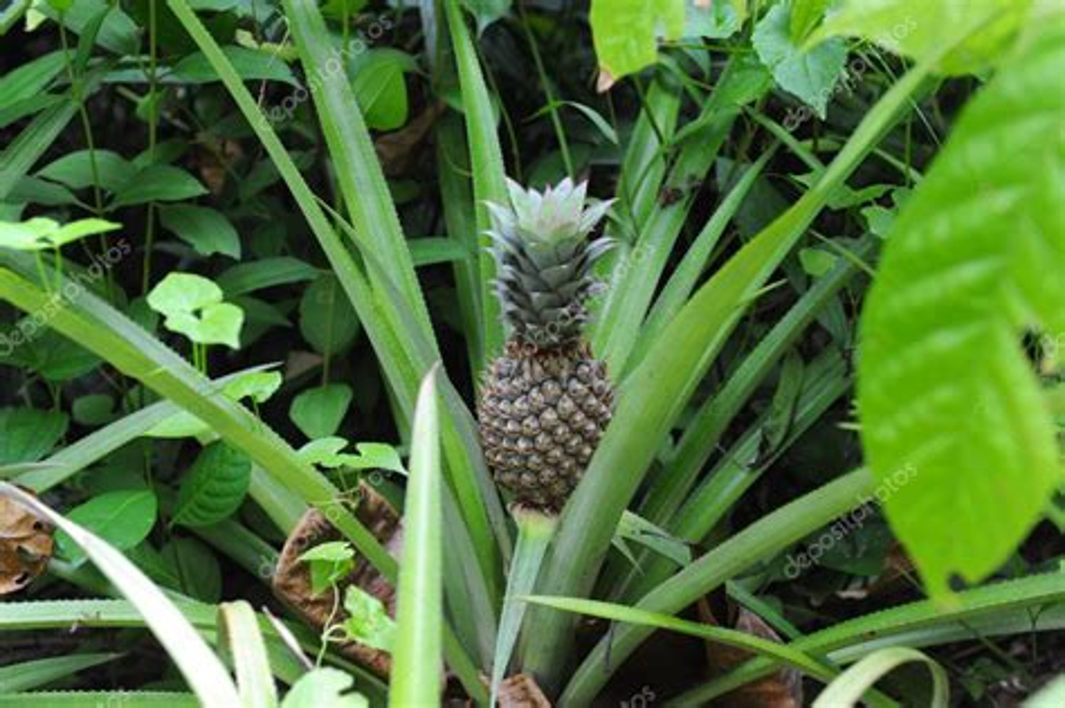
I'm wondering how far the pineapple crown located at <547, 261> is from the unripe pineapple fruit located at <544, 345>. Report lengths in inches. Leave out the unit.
2.6
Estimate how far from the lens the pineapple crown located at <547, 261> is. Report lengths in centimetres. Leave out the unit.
145.1
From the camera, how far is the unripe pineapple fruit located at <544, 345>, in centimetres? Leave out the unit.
146.7
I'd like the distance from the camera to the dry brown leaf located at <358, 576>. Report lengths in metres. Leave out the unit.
1.451
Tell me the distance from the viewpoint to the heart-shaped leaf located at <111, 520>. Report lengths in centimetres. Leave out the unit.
146.8
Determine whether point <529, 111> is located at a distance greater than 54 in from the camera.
Yes.
